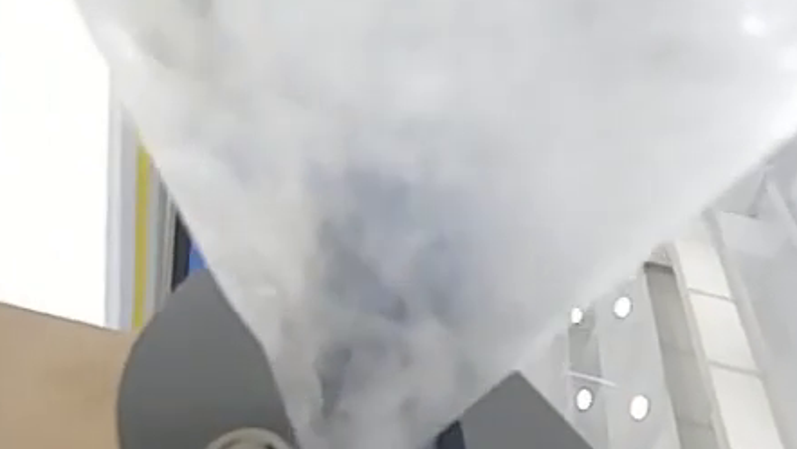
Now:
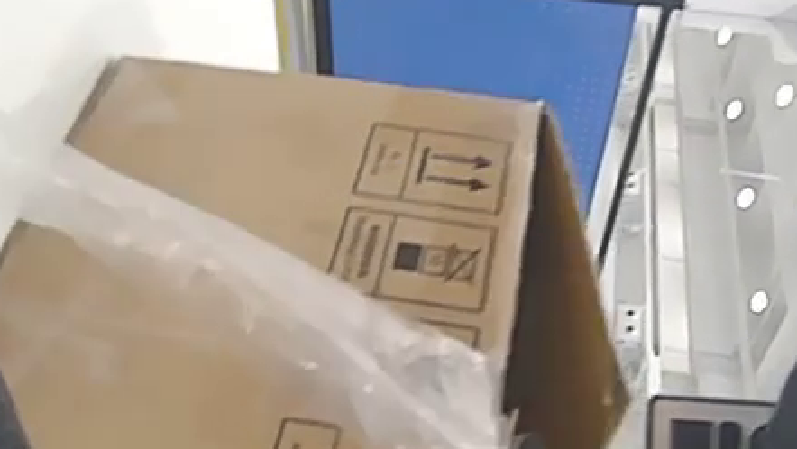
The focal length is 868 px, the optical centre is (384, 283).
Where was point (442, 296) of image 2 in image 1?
out of view
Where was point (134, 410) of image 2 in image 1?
out of view
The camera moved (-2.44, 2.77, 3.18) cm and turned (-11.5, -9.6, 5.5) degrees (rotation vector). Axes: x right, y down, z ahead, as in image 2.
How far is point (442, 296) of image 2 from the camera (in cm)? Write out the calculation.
Match in image 1: out of view, so can't triangulate
Depth by eye ~ 26.4 cm
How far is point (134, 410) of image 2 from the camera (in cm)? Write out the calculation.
Match in image 1: out of view, so can't triangulate
Depth by eye ~ 24.0 cm
